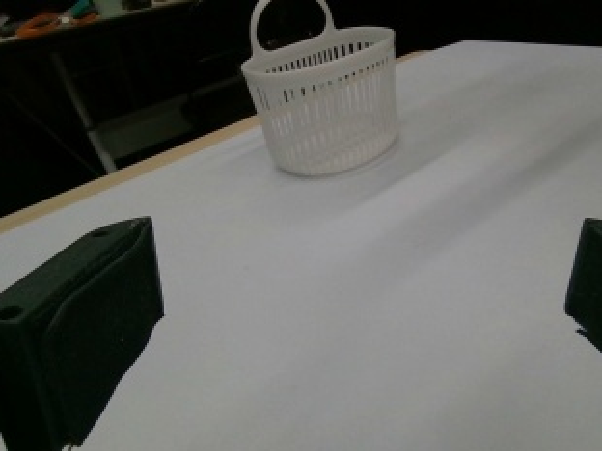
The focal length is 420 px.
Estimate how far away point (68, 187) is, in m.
1.671
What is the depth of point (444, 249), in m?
0.265
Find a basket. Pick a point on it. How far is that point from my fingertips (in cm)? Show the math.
Where the fingertips would meet: pixel (371, 239), depth ≈ 11.2 cm
Basket: pixel (321, 81), depth ≈ 31.8 cm
Ahead = object depth − fingertip depth = 31.8 − 11.2 = 20.6 cm
Right of the fingertips ≈ -2.0 cm
Down from the fingertips ≈ -11.6 cm
Straight-line distance = √(ahead² + right² + down²) = √(20.6² + (-2.0)² + (-11.6)²) = 23.7 cm
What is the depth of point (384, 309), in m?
0.232
